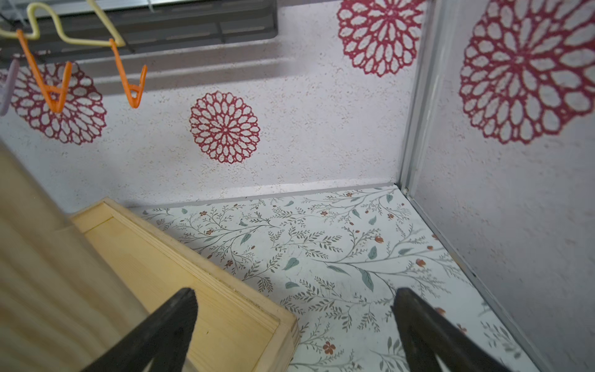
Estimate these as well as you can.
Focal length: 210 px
I need to know: is pixel (x=103, y=214) nearer the camera than pixel (x=175, y=348) is? Write 1 for yes and 0 for no. 0
distance pixel (x=68, y=268) and pixel (x=103, y=214) 59.8cm
Taking 17cm as the threshold, is pixel (x=244, y=265) beyond it from the camera? Write 1 for yes and 0 for no. 1
the depth at pixel (x=155, y=170)? 57.3cm
Is it pixel (x=317, y=299) or pixel (x=465, y=348) that's farther from the camera? pixel (x=317, y=299)
Depth to pixel (x=68, y=268), please. 7.8cm
What's the as-the-crow-flies distance from pixel (x=244, y=265) to pixel (x=175, y=348)? 31.6cm
